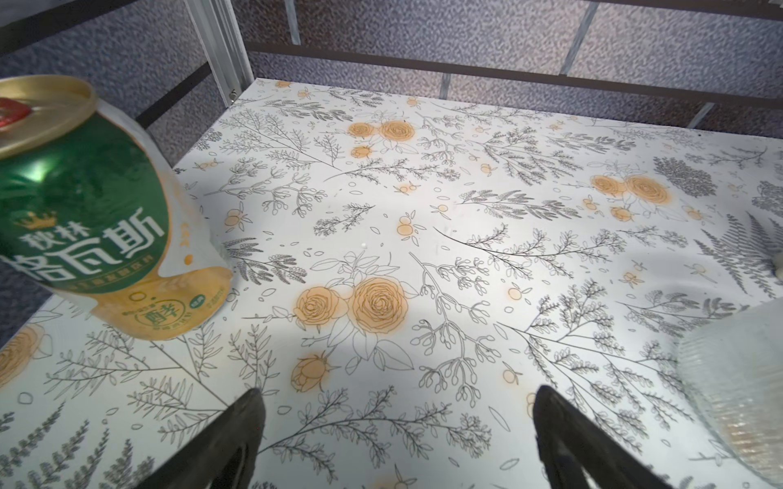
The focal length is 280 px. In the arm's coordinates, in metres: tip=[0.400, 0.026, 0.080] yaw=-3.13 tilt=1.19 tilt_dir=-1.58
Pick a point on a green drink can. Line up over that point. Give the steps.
Green drink can: at (104, 231)
Going straight down, the gripper lands at: (389, 432)
Offset right in the image ≈ -0.109 m
Offset up in the image ≈ 0.046 m
Image right, in the arm's axes = (cos(yaw), sin(yaw)) = (cos(-3.13), sin(-3.13)) = (-1.000, -0.012)
Image up, in the arm's axes = (-sin(yaw), cos(yaw)) = (0.012, -1.000)
Move = offset right × image right + offset up × image up = -0.109 × (-1.000, -0.012) + 0.046 × (0.012, -1.000) = (0.110, -0.045) m
Goal = tip + move = (0.400, 0.026) + (0.110, -0.045) = (0.510, -0.019) m
Distance to move = √(0.110² + (-0.045)²) = 0.119 m
Already lined up (within 0.02 m)? 0.119 ≥ 0.02, so no
